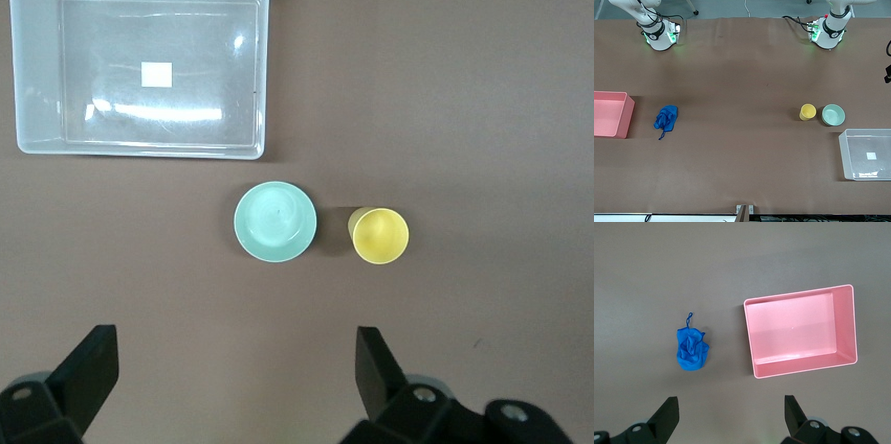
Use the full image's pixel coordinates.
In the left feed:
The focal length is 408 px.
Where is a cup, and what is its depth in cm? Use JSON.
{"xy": [381, 236], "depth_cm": 57.9}
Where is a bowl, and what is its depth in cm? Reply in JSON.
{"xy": [277, 220], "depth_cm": 63.2}
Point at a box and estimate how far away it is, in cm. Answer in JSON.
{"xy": [141, 59], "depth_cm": 60.1}
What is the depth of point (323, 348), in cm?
65.9
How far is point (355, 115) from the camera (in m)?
0.610
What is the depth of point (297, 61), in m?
0.600
